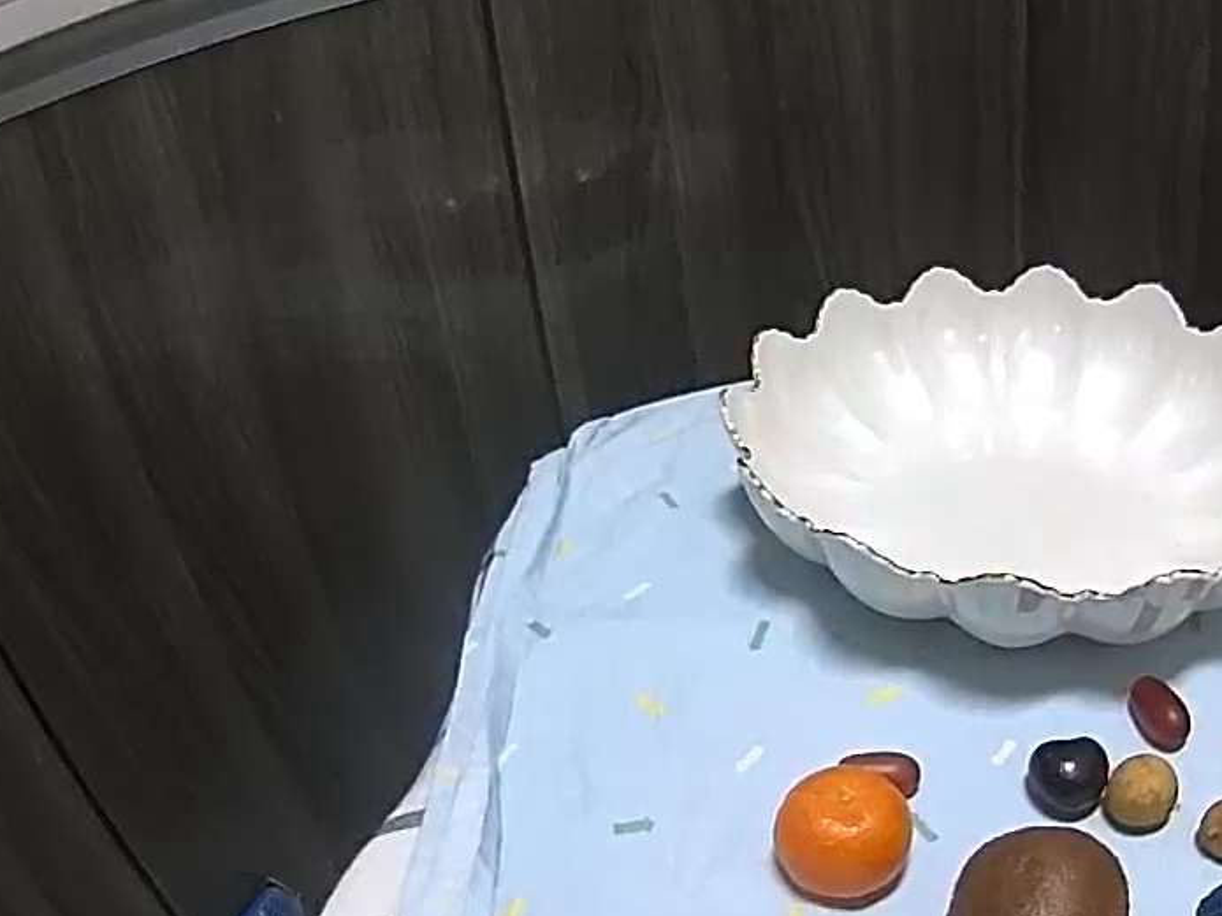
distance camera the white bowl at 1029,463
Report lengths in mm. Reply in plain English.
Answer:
The white bowl at 1029,463 sits 546 millimeters from the camera.
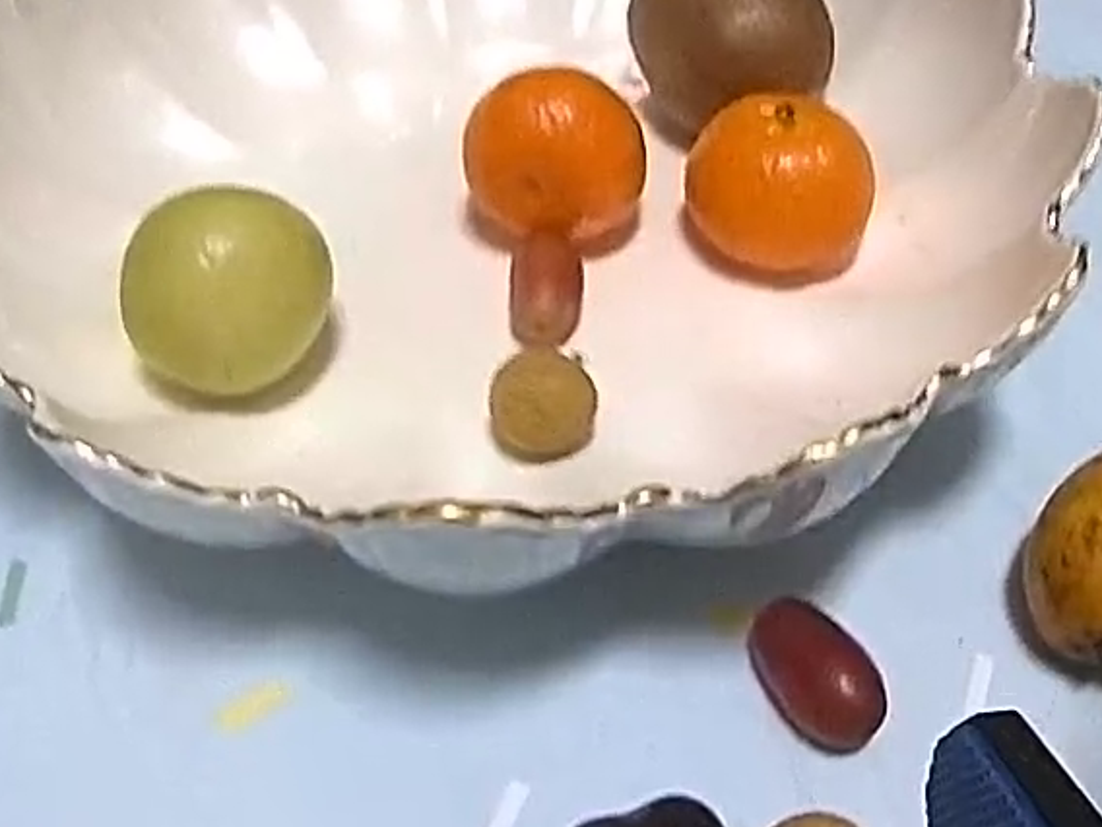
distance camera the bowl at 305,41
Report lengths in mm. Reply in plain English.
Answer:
The bowl at 305,41 sits 358 millimeters from the camera.
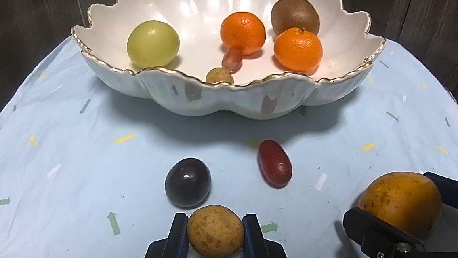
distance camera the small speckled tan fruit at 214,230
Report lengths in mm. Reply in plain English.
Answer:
The small speckled tan fruit at 214,230 sits 103 millimeters from the camera.
